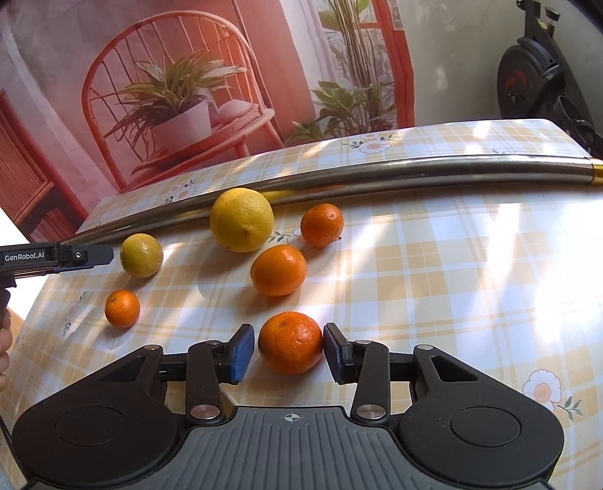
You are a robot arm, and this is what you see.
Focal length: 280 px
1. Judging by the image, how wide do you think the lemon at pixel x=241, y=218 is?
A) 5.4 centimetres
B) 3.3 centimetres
A)
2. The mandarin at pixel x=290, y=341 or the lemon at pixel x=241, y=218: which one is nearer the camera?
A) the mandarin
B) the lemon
A)
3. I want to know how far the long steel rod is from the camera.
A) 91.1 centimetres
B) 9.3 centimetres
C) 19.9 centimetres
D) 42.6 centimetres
C)
